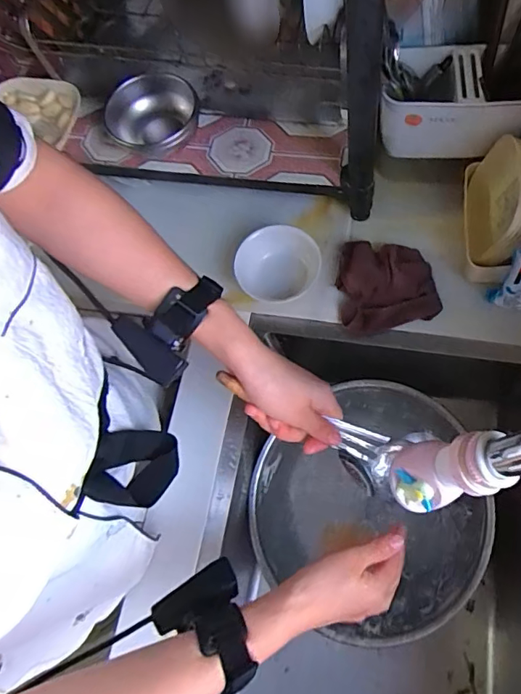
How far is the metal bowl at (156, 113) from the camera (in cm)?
64.7
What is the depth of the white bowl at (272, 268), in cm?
65.2
